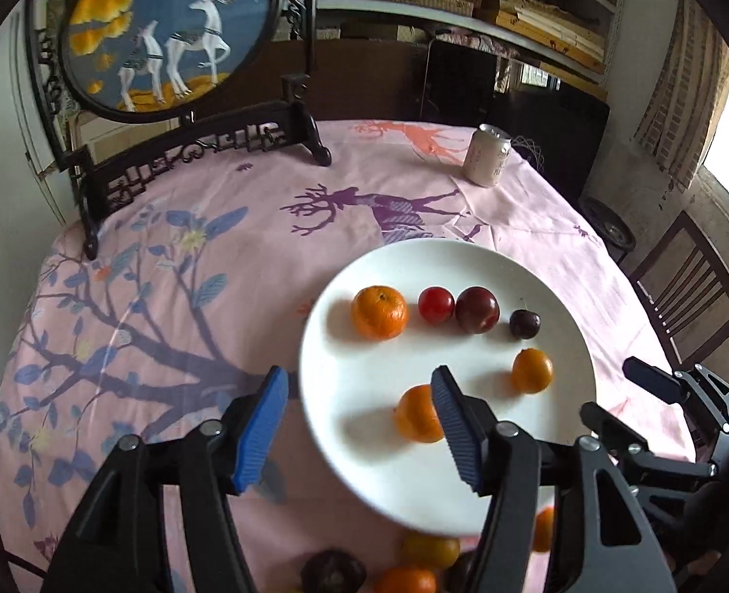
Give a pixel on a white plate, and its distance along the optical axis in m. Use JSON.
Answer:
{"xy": [358, 447], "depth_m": 0.180}

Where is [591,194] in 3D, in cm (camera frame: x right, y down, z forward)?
(118.5, -52.4, 114.9)

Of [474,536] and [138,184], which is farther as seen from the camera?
[138,184]

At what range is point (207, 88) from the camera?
11.36 inches

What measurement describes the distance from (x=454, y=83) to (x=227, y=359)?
289.5 centimetres

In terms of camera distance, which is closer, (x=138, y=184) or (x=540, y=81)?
(x=138, y=184)

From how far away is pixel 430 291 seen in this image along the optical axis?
0.801ft

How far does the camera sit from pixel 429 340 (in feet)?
0.807

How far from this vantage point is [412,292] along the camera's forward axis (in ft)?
0.882

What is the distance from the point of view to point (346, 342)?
0.232m

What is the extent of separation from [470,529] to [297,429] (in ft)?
0.458

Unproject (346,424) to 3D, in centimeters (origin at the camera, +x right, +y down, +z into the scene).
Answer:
(-1.2, 8.7, 19.0)

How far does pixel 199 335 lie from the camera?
0.763 ft

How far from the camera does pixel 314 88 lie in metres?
0.865

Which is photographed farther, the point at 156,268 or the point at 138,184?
the point at 138,184

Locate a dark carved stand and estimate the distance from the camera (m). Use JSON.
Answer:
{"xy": [188, 146], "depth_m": 0.346}

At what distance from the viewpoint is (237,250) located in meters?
0.290

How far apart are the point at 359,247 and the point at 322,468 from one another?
211 mm

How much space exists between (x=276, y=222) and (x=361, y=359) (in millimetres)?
188

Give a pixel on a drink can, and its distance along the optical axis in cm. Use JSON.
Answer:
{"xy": [486, 156], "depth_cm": 38.8}
